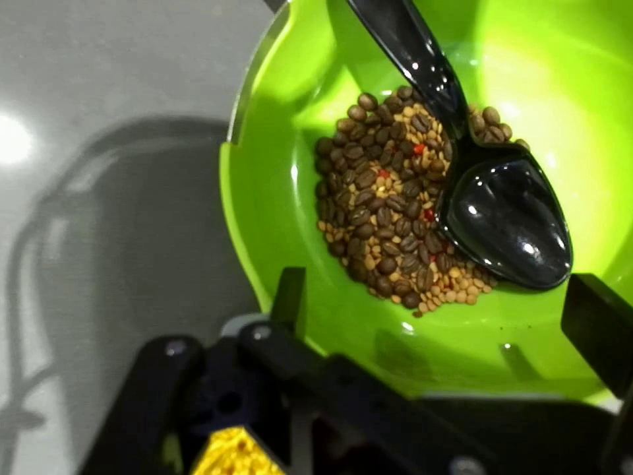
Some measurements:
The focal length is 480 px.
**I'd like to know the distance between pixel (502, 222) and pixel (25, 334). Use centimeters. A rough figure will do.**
24 centimetres

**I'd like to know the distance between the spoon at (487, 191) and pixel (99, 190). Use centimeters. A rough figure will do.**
20 centimetres

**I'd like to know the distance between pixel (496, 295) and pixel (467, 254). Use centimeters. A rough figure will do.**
3 centimetres

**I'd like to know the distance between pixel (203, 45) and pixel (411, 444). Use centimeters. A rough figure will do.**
26 centimetres

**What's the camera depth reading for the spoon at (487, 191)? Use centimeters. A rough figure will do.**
23 centimetres

